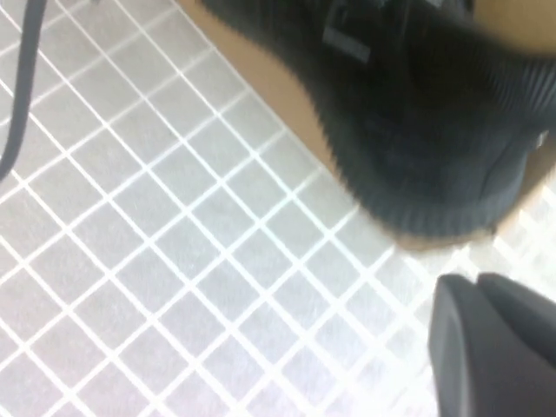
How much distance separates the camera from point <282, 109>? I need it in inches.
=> 17.5 inches
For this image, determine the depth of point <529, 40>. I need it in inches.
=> 18.3 inches
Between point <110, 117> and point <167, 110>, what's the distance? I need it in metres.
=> 0.046 metres
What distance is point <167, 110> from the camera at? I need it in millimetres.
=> 443 millimetres
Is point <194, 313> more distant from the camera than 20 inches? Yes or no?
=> No
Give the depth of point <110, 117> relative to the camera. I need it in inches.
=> 17.0 inches
